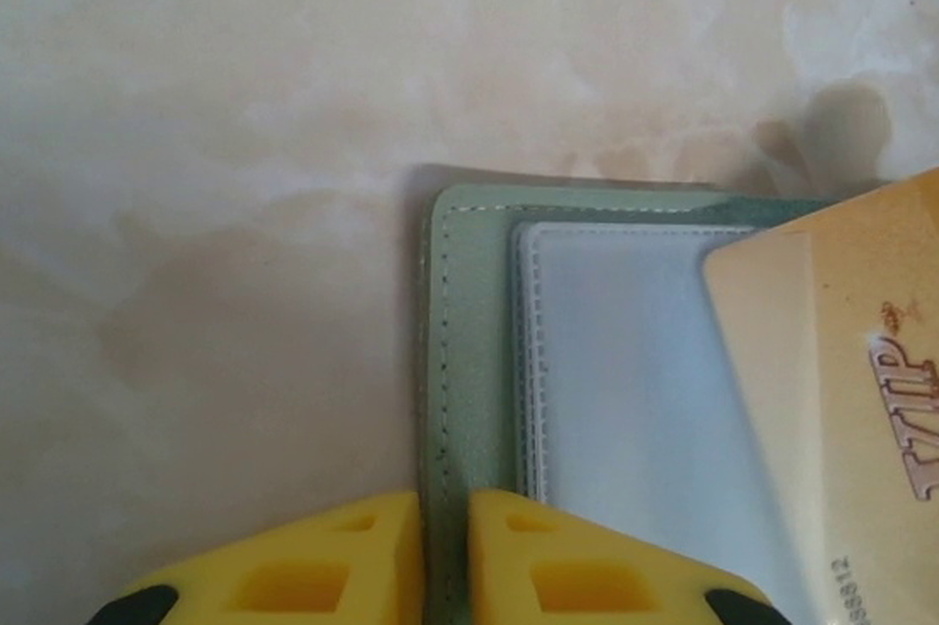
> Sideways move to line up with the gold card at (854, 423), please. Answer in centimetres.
6.7 cm to the right to line up with the gold card at (854, 423).
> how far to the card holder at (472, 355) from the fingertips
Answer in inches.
About 0.9 in.
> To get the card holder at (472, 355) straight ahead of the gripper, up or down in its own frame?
In the gripper's frame, the vertical direction toward the card holder at (472, 355) is up.
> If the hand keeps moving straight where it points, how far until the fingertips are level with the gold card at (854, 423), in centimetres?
1.8 cm ahead.
